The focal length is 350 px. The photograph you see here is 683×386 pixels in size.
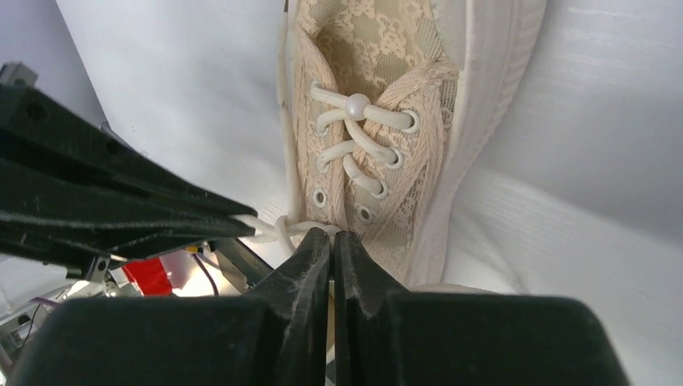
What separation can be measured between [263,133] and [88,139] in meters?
0.143

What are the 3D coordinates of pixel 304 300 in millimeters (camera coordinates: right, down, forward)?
(-7, 23, 74)

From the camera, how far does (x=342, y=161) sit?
5.74 inches

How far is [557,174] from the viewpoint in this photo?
0.144 m

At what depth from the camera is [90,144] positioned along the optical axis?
0.520 feet

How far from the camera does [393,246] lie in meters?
0.152

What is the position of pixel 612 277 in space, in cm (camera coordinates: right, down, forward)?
(11.8, 3.7, 14.8)

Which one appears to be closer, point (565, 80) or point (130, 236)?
point (565, 80)

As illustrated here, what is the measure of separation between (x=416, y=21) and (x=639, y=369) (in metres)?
0.185

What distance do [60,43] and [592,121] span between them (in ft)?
2.489

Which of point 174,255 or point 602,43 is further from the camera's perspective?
point 174,255

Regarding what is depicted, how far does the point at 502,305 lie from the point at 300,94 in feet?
0.440

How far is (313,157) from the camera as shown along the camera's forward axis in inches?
6.12

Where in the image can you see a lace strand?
(303, 227)

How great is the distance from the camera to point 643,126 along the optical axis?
11.7 cm

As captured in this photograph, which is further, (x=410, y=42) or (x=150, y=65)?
(x=150, y=65)

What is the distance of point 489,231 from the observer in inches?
7.11

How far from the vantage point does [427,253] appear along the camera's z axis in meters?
0.174
